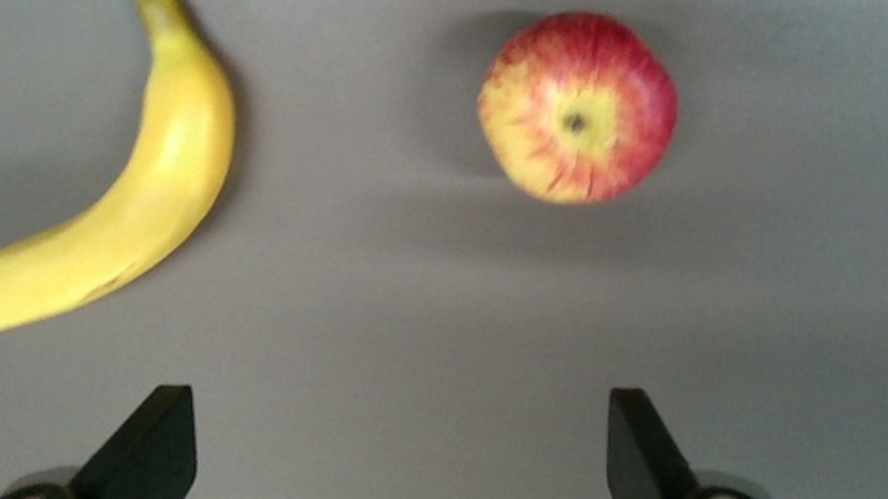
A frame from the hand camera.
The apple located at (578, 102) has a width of 6.9 cm.
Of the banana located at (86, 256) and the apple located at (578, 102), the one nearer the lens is the apple.
